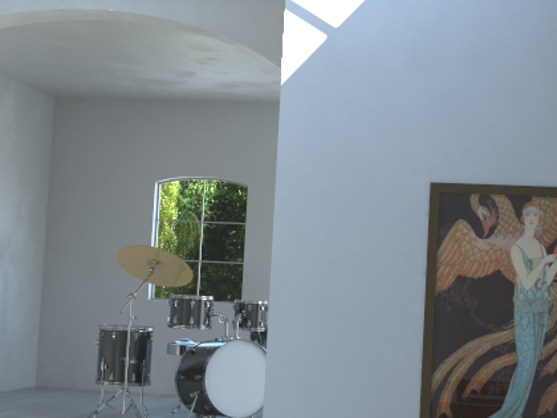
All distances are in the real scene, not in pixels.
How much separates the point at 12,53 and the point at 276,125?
285 cm

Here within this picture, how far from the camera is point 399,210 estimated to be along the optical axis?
4969 millimetres

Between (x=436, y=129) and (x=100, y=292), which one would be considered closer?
(x=436, y=129)

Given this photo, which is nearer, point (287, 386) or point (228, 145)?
point (287, 386)

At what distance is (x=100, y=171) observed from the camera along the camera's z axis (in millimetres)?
12088

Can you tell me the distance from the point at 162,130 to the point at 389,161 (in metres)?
7.20

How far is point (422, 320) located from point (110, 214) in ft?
24.5

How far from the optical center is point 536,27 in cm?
491

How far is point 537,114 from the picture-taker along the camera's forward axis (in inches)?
192

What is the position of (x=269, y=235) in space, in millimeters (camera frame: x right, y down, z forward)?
(-81, 262, 11669)

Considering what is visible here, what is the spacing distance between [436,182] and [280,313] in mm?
872

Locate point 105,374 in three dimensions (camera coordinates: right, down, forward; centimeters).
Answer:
(-137, 132, 948)

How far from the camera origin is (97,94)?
11897mm

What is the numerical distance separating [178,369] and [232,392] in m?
0.60

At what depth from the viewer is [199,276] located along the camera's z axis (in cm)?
1189

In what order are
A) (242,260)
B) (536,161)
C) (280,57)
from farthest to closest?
(242,260)
(280,57)
(536,161)

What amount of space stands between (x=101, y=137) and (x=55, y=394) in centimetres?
264

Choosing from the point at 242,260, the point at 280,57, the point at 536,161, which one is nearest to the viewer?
the point at 536,161

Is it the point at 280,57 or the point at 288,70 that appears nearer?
the point at 288,70

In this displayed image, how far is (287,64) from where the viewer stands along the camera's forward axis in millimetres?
5122

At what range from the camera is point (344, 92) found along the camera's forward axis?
5.06m

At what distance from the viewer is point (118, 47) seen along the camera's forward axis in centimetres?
942

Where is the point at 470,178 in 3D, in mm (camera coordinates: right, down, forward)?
(809, -129, 4920)
